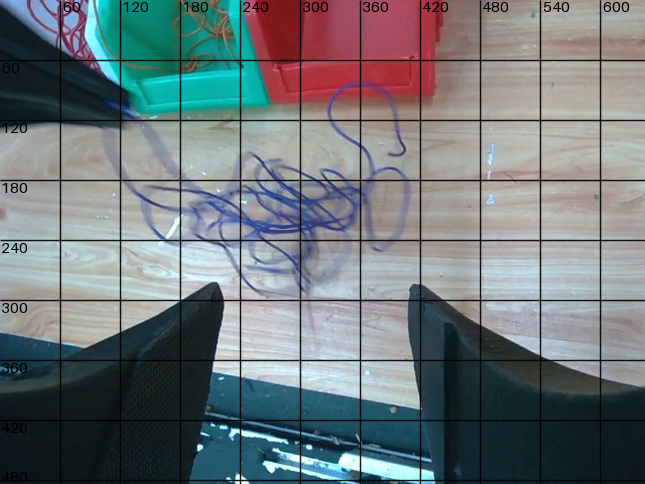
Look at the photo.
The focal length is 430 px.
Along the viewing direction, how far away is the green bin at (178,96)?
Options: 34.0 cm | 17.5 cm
34.0 cm

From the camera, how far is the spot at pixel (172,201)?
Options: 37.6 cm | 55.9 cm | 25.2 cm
37.6 cm

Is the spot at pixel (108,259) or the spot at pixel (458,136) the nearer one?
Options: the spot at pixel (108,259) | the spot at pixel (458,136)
the spot at pixel (458,136)

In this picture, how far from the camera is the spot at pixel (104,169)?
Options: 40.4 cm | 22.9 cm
40.4 cm

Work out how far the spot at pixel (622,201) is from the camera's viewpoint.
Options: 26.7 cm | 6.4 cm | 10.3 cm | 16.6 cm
26.7 cm

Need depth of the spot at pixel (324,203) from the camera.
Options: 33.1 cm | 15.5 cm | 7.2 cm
33.1 cm

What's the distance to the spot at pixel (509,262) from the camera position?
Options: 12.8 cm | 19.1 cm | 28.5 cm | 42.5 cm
28.5 cm

